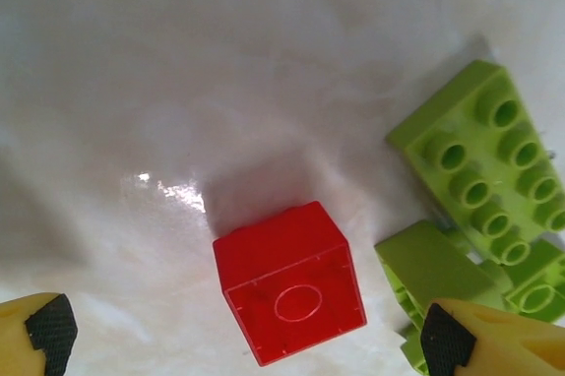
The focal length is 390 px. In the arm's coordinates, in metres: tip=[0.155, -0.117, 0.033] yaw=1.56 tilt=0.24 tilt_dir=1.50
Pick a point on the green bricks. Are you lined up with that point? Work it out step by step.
Green bricks: at (482, 165)
Where the gripper would land: (241, 298)
Offset right in the image ≈ 0.070 m
Offset up in the image ≈ 0.028 m
Image right, in the arm's axes = (cos(yaw), sin(yaw)) = (cos(1.56), sin(1.56)) = (0.011, 1.000)
Image up, in the arm's axes = (-sin(yaw), cos(yaw)) = (-1.000, 0.011)
Move = offset right × image right + offset up × image up = 0.070 × (0.011, 1.000) + 0.028 × (-1.000, 0.011) = (-0.027, 0.070) m
Goal = tip + move = (0.155, -0.117) + (-0.027, 0.070) = (0.128, -0.047) m
Distance to move = √((-0.027)² + 0.070²) = 0.075 m
Lined up (within 0.02 m)? 0.075 ≥ 0.02, so no
